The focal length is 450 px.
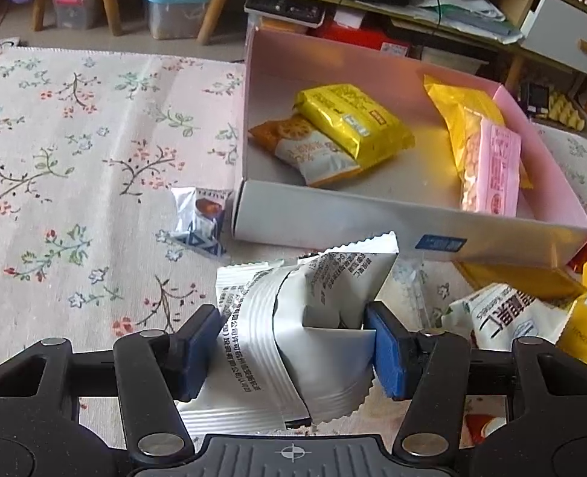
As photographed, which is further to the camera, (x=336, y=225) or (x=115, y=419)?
(x=336, y=225)

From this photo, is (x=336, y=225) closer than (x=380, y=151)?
Yes

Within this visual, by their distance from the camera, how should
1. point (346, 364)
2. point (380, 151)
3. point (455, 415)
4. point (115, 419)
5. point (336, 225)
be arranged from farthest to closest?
point (380, 151) > point (336, 225) > point (115, 419) > point (346, 364) > point (455, 415)

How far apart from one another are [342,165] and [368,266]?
169mm

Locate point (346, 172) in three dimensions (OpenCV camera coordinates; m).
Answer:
(0.036, -0.045, 0.304)

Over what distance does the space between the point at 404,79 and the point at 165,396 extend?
0.380 metres

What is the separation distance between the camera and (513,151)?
0.975ft

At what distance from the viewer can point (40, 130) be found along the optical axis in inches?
11.16

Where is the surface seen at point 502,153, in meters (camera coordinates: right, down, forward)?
(0.151, -0.060, 0.296)

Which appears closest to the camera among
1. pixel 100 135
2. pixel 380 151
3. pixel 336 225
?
pixel 336 225

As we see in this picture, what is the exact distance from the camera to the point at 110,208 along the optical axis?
257 mm

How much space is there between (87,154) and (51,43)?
88.6 centimetres

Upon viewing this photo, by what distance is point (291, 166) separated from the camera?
1.019 ft

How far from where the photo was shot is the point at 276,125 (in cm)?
31.6

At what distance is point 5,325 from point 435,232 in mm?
245

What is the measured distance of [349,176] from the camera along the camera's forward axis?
1.000ft

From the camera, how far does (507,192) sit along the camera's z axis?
290 mm

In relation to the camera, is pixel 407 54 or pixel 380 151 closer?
pixel 380 151

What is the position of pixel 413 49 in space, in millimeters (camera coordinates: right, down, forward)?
(313, -484, 1065)

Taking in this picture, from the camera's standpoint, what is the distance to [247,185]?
0.227 m

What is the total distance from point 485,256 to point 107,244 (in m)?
0.237

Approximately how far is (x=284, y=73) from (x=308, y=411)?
321mm

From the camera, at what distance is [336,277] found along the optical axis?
14.1 centimetres
